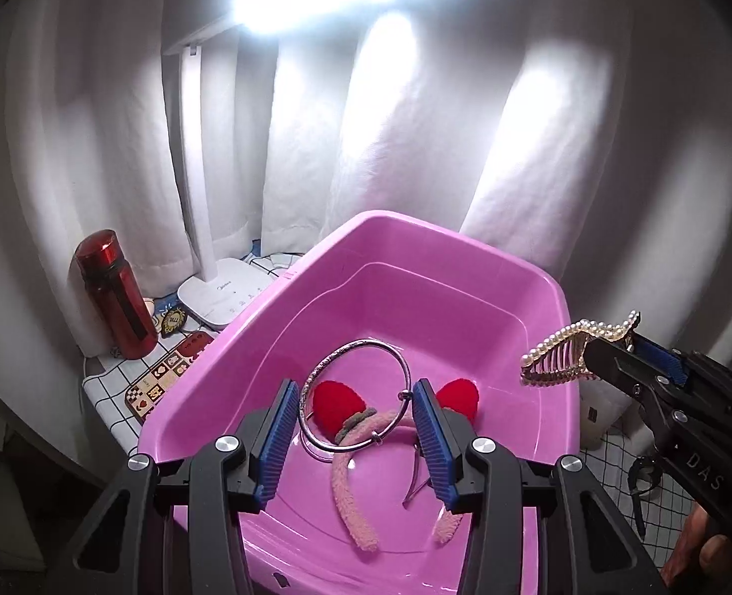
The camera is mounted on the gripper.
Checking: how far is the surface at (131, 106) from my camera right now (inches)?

About 9.5 inches.

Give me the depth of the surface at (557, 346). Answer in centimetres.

Somewhere near 12.5 centimetres.

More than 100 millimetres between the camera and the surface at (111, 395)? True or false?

True.

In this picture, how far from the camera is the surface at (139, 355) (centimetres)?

About 35.0 centimetres.

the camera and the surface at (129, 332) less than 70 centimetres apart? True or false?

True.

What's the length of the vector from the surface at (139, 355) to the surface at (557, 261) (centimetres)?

Best guess: 56.7 centimetres.

